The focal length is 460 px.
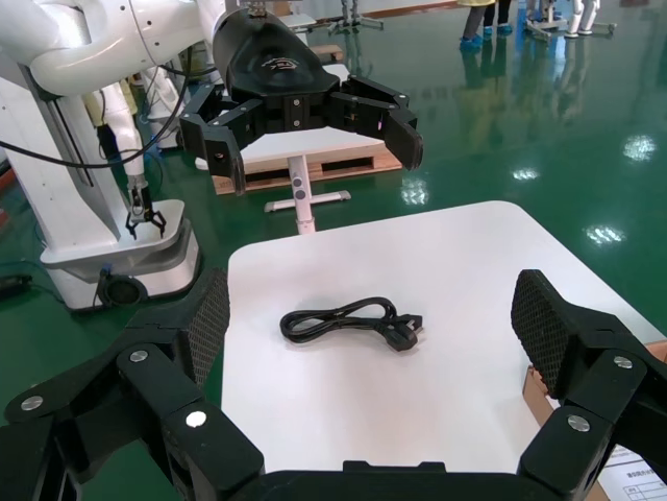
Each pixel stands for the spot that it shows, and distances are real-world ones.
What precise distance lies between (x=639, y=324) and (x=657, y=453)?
606 mm

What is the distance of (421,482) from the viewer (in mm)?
66

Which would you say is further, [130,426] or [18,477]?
[130,426]

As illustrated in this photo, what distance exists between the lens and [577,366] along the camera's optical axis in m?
0.11

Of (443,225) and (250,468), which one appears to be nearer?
(250,468)

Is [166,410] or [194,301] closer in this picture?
[166,410]

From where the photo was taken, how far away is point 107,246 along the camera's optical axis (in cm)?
101.5

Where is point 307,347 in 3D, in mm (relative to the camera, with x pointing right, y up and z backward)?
(-35, -132, -622)

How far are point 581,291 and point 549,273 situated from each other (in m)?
0.06

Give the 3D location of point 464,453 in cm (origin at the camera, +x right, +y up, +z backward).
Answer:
(14.0, -21.8, -48.0)

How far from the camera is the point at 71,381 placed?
0.310 feet

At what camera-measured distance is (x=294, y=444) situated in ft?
1.64

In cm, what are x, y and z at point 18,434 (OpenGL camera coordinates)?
(-5.5, -3.2, -7.9)

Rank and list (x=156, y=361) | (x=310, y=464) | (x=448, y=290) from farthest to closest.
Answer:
(x=448, y=290)
(x=310, y=464)
(x=156, y=361)

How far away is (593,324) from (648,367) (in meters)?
0.02

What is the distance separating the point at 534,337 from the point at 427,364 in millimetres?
473

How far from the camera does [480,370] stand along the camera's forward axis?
57.3 cm

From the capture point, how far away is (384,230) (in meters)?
0.87

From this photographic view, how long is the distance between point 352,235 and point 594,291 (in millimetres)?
414

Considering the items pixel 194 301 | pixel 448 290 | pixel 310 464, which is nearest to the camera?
pixel 194 301

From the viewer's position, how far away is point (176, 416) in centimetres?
8.1

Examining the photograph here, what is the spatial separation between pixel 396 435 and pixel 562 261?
442mm

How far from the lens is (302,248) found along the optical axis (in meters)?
0.83
